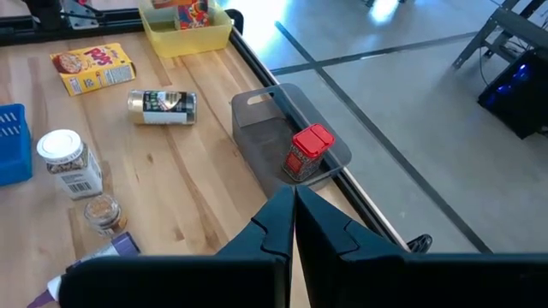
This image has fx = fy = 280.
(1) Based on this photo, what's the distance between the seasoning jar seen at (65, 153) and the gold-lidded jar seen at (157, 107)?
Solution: It's about 17.0 centimeters.
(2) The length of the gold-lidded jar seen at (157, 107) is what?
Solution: Roughly 11.1 centimeters at its longest.
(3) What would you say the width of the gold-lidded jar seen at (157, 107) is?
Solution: Somewhere near 5.6 centimeters.
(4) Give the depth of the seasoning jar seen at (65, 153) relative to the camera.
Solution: Looks like 32.8 centimeters.
